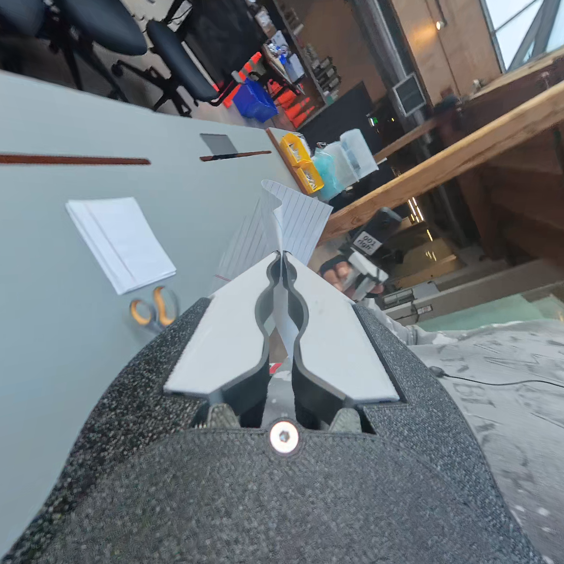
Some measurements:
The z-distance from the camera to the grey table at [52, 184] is 41.6 centimeters.
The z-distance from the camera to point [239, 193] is 101.1 centimeters.
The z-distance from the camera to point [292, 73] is 436.8 centimeters.
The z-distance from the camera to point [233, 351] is 7.6 centimeters.
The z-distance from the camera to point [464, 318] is 231.3 centimeters.
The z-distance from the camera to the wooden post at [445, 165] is 177.6 centimeters.
